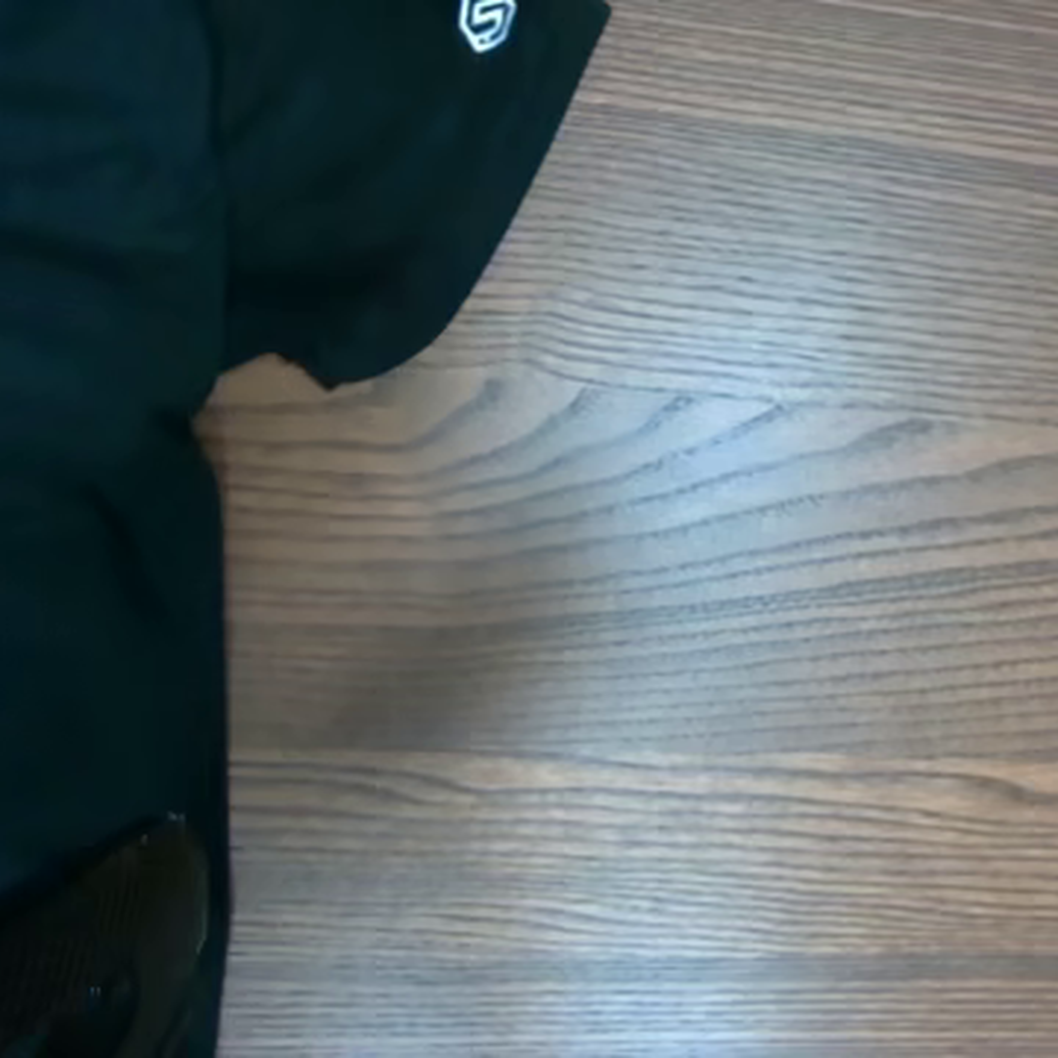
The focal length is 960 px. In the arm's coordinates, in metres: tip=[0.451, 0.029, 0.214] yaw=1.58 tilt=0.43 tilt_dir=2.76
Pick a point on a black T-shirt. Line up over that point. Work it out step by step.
Black T-shirt: pixel (74, 201)
Where the gripper would land: (541, 595)
Offset right in the image: about -0.128 m
Offset up in the image: about 0.111 m
Image right, in the arm's axes = (cos(yaw), sin(yaw)) = (cos(1.58), sin(1.58)) = (-0.009, 1.000)
Image up, in the arm's axes = (-sin(yaw), cos(yaw)) = (-1.000, -0.009)
Move = offset right * image right + offset up * image up = -0.128 * (-0.009, 1.000) + 0.111 * (-1.000, -0.009) = (-0.110, -0.129) m
Goal = tip + move = (0.451, 0.029) + (-0.110, -0.129) = (0.341, -0.100) m
Distance to move = sqrt((-0.110)^2 + (-0.129)^2) = 0.170 m
Lined up before the move (within 0.02 m)? 0.170 >= 0.02, so no
